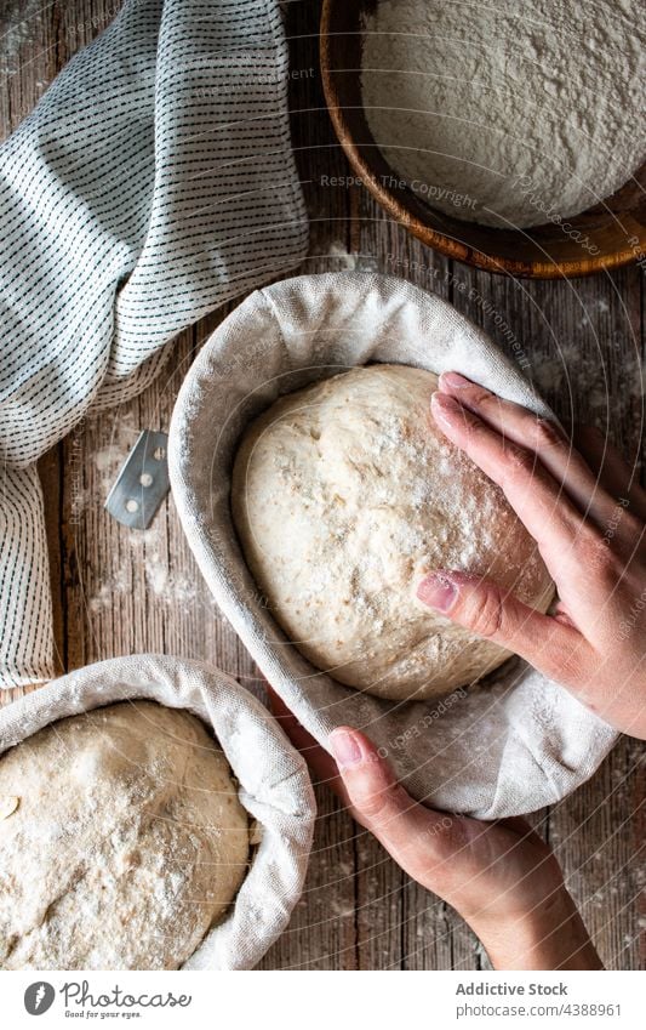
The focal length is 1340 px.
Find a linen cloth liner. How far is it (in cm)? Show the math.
Position in the image: (209, 422)
Edges: (257, 291), (495, 815)
Apparent span = √((495 − 257)² + (815 − 291)²) = 576 px
Real span ≈ 24.7 cm
Distance = focal length × real span / apparent span = 1340 × 24.7 / 576 = 57.5 cm
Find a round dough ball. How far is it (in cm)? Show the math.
Position in the image: (375, 530)
Edges: (302, 390), (452, 688)
Apparent span = √((452 − 302)² + (688 − 390)²) = 334 px
Real span ≈ 14.2 cm
Distance = focal length × real span / apparent span = 1340 × 14.2 / 334 = 57.0 cm
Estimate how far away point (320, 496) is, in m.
0.571
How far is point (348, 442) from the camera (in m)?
0.569
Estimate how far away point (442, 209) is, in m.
0.601
